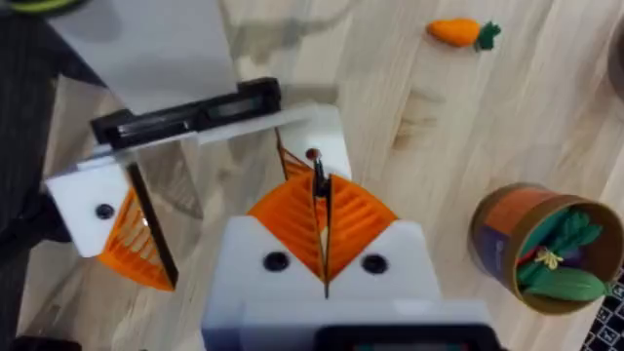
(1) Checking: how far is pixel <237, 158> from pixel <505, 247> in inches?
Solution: 12.3
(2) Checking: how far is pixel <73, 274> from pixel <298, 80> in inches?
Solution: 13.0
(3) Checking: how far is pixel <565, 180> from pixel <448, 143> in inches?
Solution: 7.4
